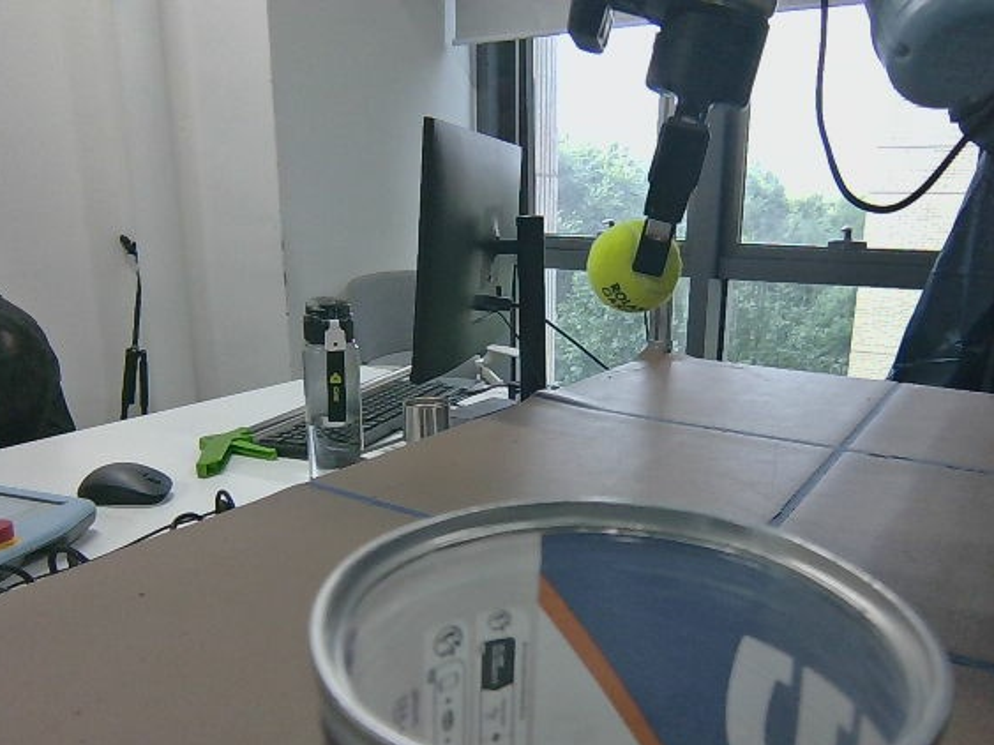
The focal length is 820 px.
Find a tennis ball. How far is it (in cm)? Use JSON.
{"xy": [625, 290], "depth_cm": 55.3}
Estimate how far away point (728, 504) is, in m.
0.726
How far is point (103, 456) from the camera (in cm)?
115.1
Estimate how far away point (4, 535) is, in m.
0.787
